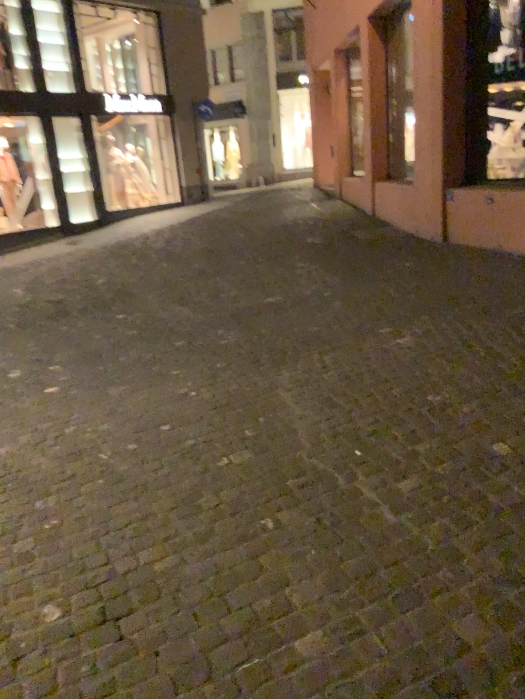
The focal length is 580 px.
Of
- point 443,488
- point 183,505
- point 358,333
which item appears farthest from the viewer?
point 358,333

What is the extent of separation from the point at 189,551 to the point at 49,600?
1.71 ft

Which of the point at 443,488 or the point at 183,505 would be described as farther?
the point at 183,505

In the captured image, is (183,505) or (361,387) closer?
(183,505)

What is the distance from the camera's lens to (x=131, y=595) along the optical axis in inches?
80.7

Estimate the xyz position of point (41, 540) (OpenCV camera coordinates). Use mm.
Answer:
(-941, 850, 2490)

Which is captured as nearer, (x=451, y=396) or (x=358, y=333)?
(x=451, y=396)

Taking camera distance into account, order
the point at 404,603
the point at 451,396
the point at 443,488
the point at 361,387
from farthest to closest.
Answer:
the point at 361,387 → the point at 451,396 → the point at 443,488 → the point at 404,603

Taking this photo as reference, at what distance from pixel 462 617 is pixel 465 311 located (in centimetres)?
331

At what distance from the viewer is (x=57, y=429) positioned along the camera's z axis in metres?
3.69

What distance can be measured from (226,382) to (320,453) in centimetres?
131

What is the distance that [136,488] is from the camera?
9.12ft

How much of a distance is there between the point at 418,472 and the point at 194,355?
256 centimetres

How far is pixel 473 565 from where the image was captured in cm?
192

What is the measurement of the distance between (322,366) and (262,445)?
44.2 inches

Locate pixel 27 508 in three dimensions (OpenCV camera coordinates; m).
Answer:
(-1.12, 0.79, 2.78)

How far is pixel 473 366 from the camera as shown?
360cm

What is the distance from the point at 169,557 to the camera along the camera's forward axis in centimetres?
222

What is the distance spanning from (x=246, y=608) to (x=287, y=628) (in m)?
0.17

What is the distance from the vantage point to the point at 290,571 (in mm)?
2035

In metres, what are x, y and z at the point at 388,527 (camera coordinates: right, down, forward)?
(0.48, 0.70, 2.19)

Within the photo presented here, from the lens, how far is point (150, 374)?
4441 mm

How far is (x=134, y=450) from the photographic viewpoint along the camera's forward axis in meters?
3.20
